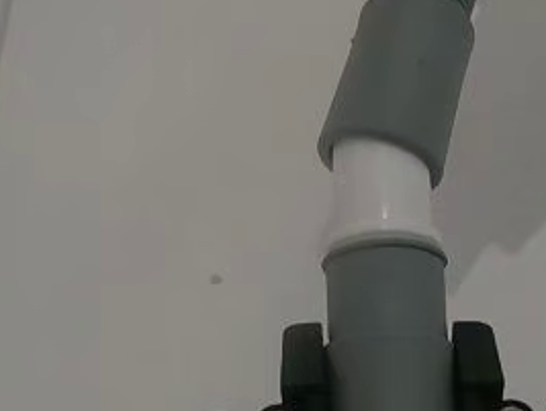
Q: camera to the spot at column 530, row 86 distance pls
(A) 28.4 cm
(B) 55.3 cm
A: A
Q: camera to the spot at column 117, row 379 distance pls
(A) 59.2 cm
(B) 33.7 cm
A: B
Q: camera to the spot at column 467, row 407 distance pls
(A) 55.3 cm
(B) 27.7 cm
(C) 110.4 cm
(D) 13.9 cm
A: D
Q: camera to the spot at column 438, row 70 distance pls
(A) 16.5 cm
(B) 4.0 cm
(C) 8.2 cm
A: A
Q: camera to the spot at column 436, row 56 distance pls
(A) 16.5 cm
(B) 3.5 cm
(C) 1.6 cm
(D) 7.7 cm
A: A
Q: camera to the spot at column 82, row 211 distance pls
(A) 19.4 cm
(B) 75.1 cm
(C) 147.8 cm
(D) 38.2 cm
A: D
